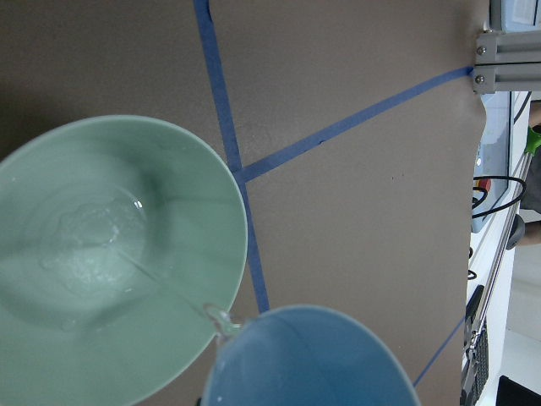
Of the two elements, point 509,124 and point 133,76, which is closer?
point 133,76

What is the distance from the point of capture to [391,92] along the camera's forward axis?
1.153 feet

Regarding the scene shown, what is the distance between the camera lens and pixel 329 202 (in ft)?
1.038

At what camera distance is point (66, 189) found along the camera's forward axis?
0.563 feet

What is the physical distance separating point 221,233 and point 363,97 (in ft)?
0.629

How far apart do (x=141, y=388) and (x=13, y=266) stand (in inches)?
2.94

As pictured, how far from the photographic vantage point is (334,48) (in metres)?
0.285

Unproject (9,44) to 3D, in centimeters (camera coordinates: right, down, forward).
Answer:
(-10.1, -6.1, 15.0)

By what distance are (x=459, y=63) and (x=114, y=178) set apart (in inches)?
16.10

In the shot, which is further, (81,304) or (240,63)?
(240,63)

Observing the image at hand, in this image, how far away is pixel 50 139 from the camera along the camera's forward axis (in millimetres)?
129

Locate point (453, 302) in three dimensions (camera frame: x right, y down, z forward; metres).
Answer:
(0.272, 0.150, 0.581)

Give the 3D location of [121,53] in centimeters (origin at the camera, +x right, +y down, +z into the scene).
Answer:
(-6.9, -6.8, 18.0)

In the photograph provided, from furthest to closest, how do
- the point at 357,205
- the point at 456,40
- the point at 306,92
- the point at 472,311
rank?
the point at 472,311 → the point at 456,40 → the point at 357,205 → the point at 306,92

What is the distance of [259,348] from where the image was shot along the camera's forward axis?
0.568 ft

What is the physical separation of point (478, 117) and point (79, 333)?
514 mm

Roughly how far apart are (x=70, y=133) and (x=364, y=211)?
0.895 feet

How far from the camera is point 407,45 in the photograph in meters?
0.355

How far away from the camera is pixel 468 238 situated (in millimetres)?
573

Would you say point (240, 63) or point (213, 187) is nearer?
point (213, 187)

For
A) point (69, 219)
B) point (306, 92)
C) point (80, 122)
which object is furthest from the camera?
point (306, 92)

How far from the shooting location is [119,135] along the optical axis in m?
0.164

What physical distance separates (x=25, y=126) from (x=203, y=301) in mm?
112
